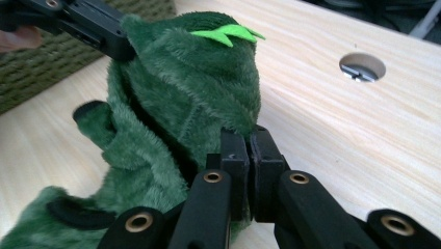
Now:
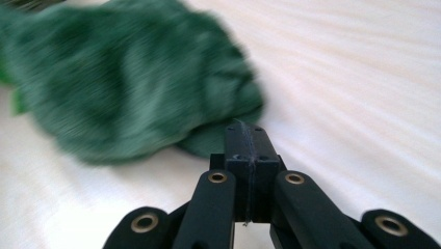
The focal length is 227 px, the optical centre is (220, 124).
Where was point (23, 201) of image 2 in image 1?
out of view
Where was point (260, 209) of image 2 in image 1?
on the gripper
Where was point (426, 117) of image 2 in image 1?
out of view
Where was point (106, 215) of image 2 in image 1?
out of view
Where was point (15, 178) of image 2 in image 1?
out of view
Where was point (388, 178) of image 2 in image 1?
out of view
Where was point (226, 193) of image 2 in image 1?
on the gripper
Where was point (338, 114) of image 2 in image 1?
out of view
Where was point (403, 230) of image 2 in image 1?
on the gripper
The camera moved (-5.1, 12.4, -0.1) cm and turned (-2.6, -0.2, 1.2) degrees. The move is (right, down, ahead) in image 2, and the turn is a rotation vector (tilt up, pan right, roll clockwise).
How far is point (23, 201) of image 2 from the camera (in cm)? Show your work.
Match in image 1: out of view, so can't triangulate
Depth by eye ≈ 15.7 cm
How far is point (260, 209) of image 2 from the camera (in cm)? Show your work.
Match in image 1: it moves with the camera, so can't triangulate
Depth by eye ≈ 7.7 cm
